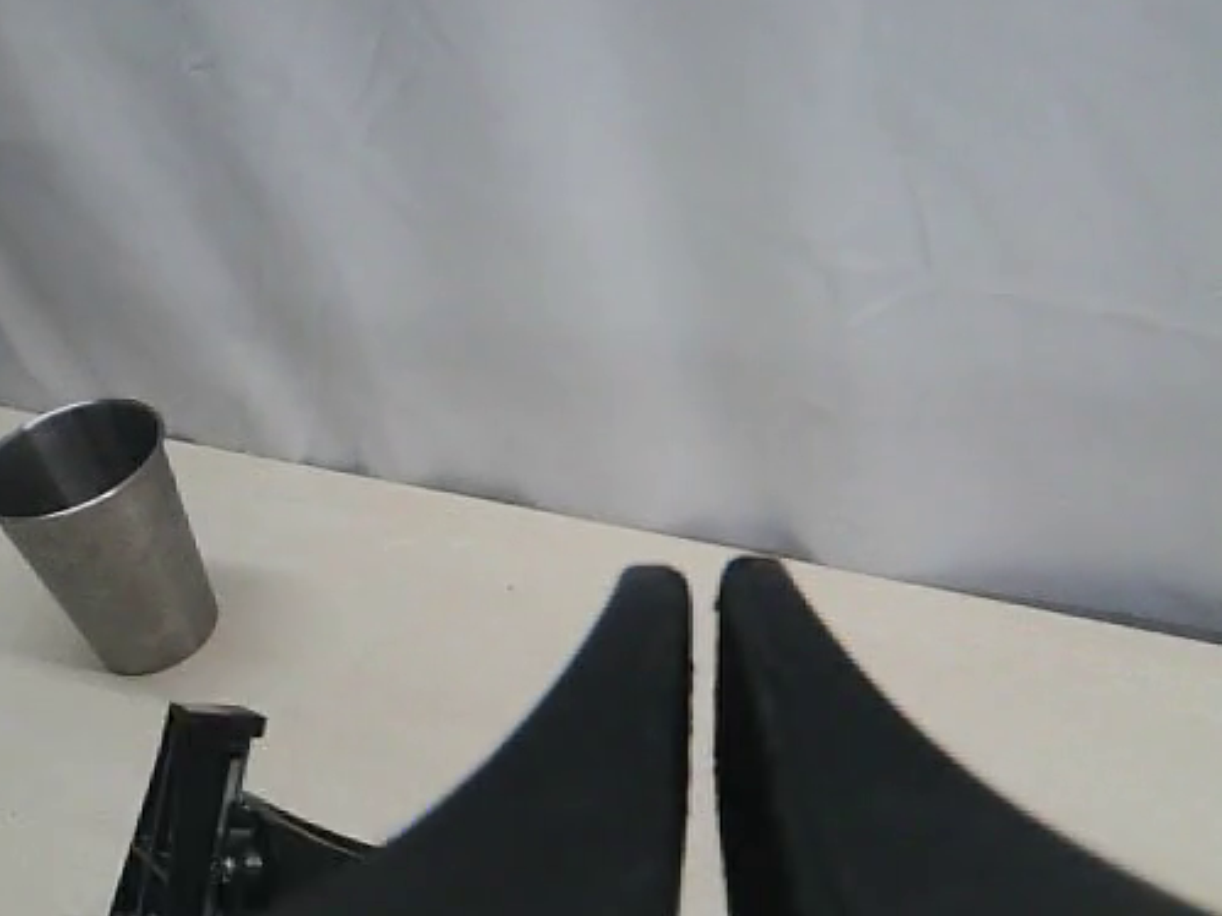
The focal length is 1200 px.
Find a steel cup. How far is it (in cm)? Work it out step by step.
Location: (96, 535)
Opposite edges: (32, 422), (209, 632)
Span in the image = sqrt((209 - 32)^2 + (632 - 422)^2) = 275 px
Real span: about 13.8 cm
Depth = focal length * real span / span in the image = 1200 * 13.8 / 275 = 60.2 cm
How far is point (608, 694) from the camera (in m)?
0.088
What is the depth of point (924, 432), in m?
0.573
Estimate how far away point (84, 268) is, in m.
0.713
